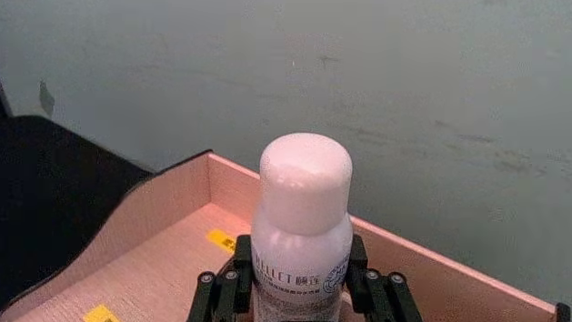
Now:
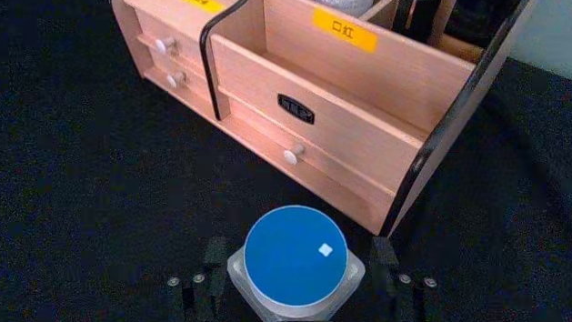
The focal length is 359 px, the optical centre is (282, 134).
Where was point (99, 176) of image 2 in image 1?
out of view
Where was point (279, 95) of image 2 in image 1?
out of view
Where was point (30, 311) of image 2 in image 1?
out of view
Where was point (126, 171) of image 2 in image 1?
out of view
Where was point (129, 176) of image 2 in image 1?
out of view
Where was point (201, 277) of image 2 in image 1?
on the gripper
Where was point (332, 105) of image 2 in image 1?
out of view
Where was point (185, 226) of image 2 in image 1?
out of view
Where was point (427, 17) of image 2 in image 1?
out of view
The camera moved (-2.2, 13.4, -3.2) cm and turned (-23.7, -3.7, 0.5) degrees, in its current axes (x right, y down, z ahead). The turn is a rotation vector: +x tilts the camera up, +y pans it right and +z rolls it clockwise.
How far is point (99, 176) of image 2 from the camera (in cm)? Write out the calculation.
Same point in image 1: out of view, so can't triangulate
Depth by eye ≈ 28.2 cm
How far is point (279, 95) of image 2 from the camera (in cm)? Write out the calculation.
Same point in image 1: out of view, so can't triangulate
Depth by eye ≈ 23.4 cm
